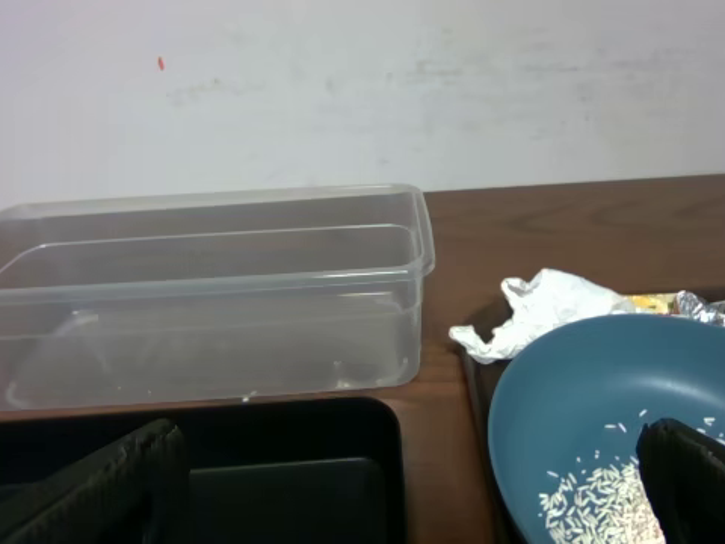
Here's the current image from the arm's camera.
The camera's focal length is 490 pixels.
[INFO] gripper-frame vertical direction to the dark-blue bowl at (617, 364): down
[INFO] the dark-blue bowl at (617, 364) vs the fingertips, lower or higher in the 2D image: higher
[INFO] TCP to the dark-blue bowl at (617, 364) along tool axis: 18 centimetres
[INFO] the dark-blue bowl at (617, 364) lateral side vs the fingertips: right
